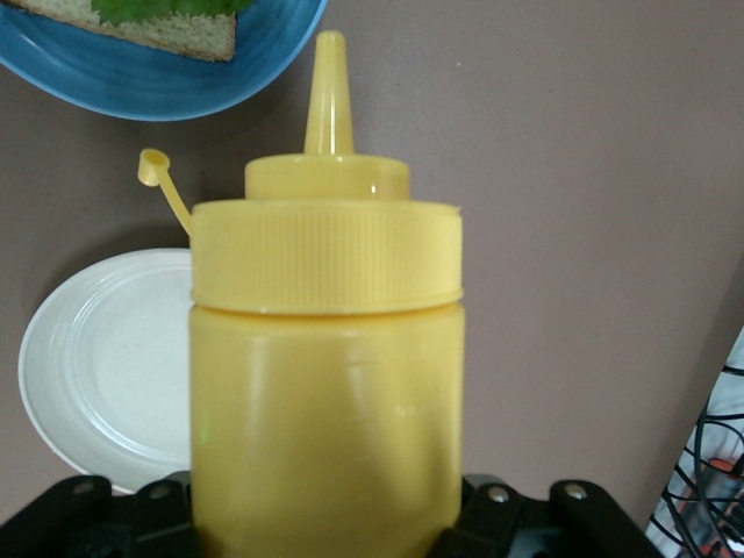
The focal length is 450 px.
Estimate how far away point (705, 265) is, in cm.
36.7
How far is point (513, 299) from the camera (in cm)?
34.6
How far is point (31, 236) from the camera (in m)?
0.267
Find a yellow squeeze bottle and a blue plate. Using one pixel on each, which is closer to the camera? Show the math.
Yellow squeeze bottle: pixel (327, 326), depth ≈ 7.5 cm
Blue plate: pixel (112, 76), depth ≈ 23.5 cm
Depths: 7.5 < 23.5
Answer: yellow squeeze bottle
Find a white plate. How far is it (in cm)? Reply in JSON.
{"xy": [105, 348], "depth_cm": 29.7}
